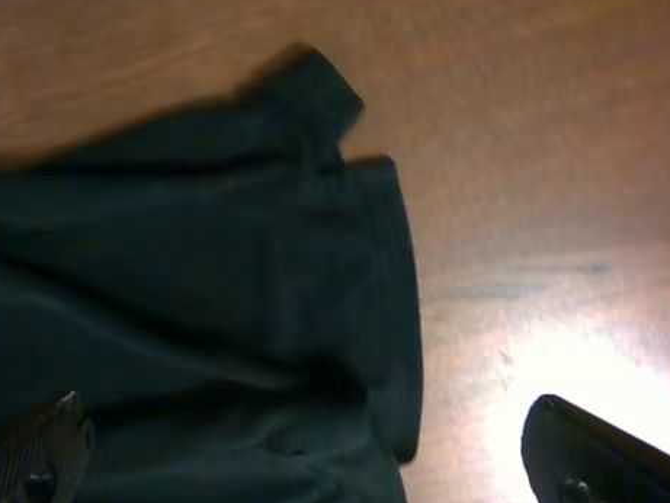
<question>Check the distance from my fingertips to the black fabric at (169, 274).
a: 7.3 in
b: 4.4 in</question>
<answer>a</answer>
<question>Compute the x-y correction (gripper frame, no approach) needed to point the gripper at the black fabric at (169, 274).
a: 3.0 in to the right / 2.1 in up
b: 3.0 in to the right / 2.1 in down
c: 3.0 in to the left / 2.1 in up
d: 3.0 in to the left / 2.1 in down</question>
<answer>d</answer>
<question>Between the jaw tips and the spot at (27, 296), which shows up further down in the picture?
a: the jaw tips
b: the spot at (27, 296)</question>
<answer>a</answer>
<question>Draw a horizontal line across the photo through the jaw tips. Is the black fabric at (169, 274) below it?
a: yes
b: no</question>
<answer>b</answer>
